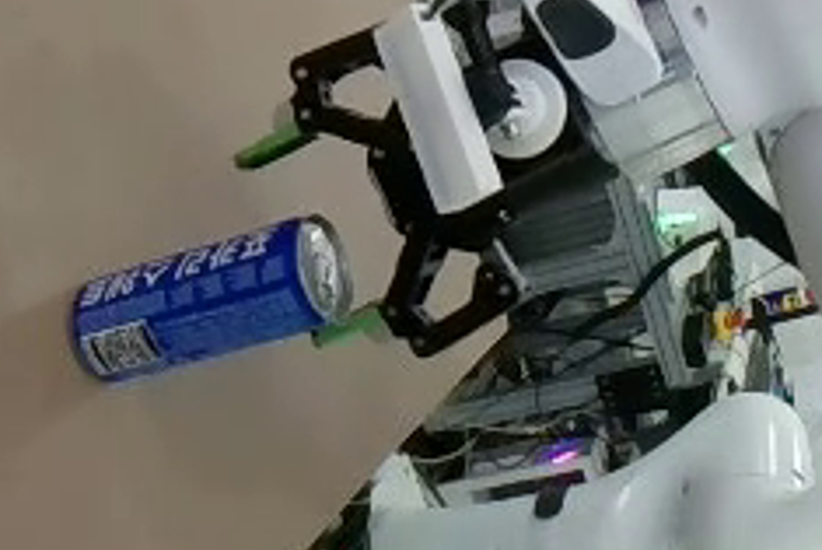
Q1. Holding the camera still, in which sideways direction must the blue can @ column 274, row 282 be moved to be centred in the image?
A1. Right.

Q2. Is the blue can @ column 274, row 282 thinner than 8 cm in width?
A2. Yes.

